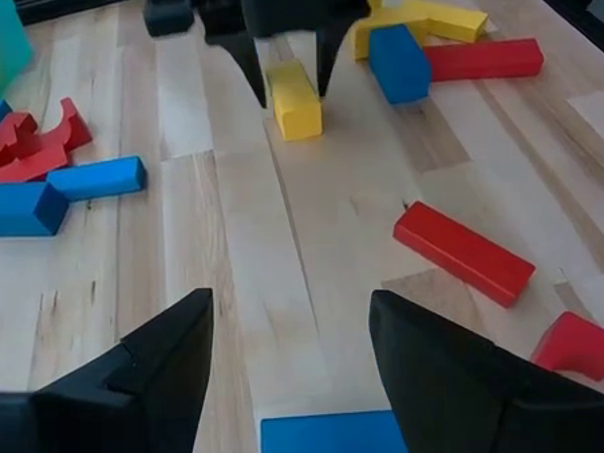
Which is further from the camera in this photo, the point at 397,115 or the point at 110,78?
the point at 110,78

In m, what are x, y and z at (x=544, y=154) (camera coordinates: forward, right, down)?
(0.313, 0.163, -0.049)

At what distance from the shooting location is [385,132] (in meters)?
0.340

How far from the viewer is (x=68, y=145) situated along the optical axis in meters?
0.352

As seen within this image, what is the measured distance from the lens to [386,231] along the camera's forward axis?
28.7 centimetres

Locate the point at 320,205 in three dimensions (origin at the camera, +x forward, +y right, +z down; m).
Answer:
(0.303, 0.012, -0.014)

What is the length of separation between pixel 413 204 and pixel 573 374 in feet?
0.397

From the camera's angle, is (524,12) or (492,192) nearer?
(492,192)

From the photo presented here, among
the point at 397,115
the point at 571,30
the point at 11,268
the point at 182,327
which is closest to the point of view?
the point at 182,327

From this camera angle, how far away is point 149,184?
328 mm

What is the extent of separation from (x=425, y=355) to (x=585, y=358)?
0.570 feet

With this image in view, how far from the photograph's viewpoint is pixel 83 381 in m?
0.058

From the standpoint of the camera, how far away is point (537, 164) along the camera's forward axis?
0.308 meters

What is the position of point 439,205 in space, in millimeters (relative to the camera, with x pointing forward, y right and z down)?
(295, 89, -13)

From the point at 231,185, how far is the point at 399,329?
247 mm

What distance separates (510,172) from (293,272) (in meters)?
0.162

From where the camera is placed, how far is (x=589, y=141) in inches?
12.45

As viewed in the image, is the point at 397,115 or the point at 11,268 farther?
the point at 397,115

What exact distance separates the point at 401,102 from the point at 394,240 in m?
0.131

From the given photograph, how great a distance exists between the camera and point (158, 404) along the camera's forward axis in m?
0.061

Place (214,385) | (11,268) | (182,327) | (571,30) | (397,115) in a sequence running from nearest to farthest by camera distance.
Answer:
(182,327) → (214,385) → (11,268) → (397,115) → (571,30)

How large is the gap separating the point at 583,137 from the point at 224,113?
0.267 m

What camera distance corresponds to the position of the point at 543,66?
14.46 inches
